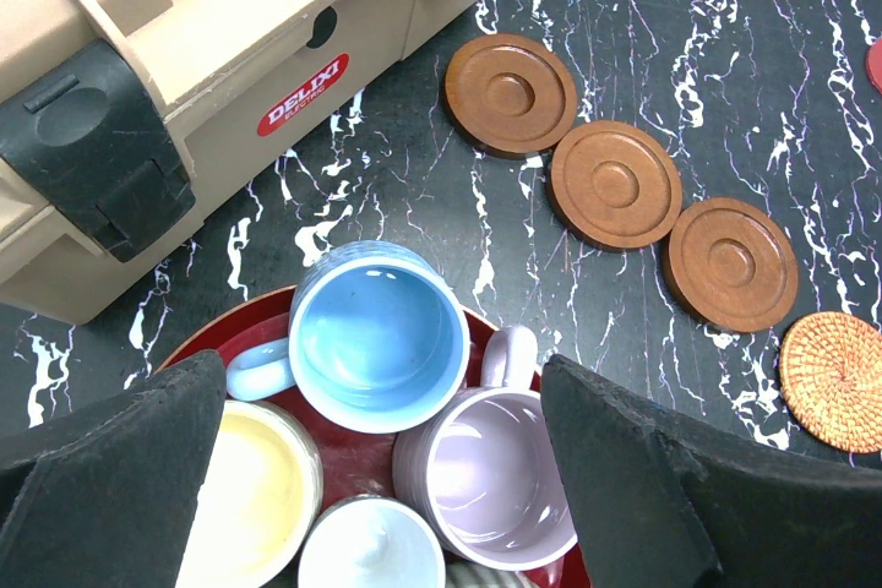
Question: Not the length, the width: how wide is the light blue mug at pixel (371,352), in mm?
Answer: Roughly 91 mm.

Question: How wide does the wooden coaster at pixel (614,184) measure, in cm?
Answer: About 10.7 cm across.

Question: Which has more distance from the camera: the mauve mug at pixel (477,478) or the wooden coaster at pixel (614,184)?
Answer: The more distant is the wooden coaster.

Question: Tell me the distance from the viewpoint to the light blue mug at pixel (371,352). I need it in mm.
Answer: It's about 331 mm away.

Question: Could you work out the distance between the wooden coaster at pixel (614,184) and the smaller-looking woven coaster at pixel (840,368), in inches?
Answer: Roughly 8.8 in.

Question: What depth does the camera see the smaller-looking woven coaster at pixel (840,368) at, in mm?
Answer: 401 mm.

